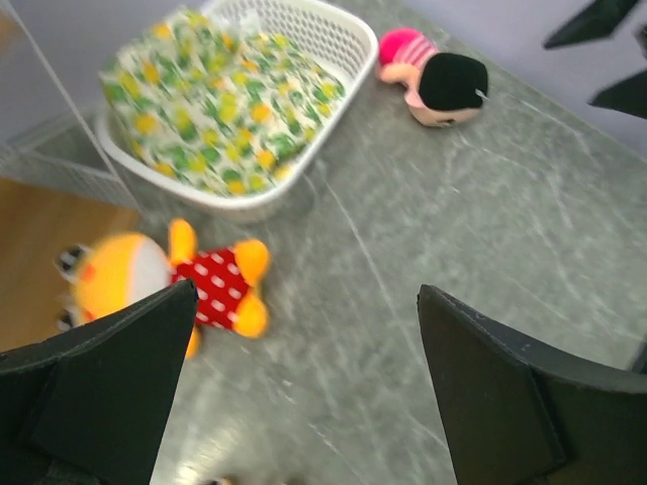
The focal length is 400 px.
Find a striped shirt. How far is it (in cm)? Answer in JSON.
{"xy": [414, 53], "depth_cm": 54.5}
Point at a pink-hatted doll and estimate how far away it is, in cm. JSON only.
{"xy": [446, 83], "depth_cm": 51.5}
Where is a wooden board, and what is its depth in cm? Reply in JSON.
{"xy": [43, 221], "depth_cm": 45.3}
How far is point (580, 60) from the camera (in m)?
0.60
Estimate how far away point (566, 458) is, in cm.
6.2
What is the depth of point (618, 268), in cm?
49.5
